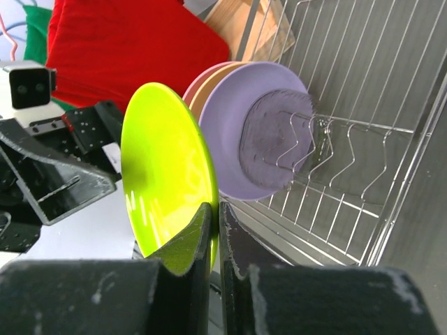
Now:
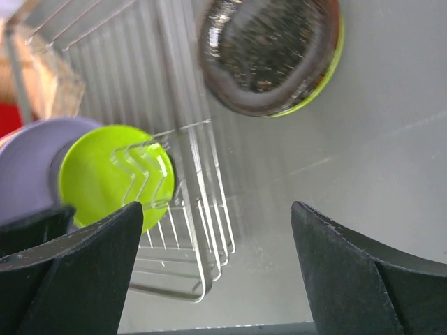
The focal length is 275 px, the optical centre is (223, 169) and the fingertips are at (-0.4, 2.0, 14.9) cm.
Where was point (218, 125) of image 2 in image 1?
[433, 144]
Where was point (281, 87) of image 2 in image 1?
out of view
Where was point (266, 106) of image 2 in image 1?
out of view
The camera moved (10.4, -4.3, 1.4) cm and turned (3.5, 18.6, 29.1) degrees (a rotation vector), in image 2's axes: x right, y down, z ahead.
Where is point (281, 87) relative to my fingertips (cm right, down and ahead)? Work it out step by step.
Same point in image 1: out of view, so can't triangulate
Depth by eye ~ 28.5 cm
Right of the camera = (x - centre x) * depth / focal length = (281 - 223) * 28.5 / 275 = 6.0 cm
Down from the camera = (y - centre y) * depth / focal length = (87 - 169) * 28.5 / 275 = -8.5 cm
Offset = (right, down, depth) - fingertips = (6.0, -8.5, 28.5) - (-0.4, 2.0, 14.9) = (6.4, -10.5, 13.6) cm
Between the fingers? no
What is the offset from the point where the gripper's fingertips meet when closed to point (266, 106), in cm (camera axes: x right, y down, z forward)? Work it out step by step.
Same point in image 1: out of view, so can't triangulate
Depth by eye ~ 29.3 cm
Right of the camera = (x - centre x) * depth / focal length = (266 - 223) * 29.3 / 275 = 4.6 cm
Down from the camera = (y - centre y) * depth / focal length = (106 - 169) * 29.3 / 275 = -6.7 cm
Offset = (right, down, depth) - fingertips = (4.6, -6.7, 29.3) - (-0.4, 2.0, 14.9) = (5.0, -8.7, 14.4) cm
Between the fingers? no
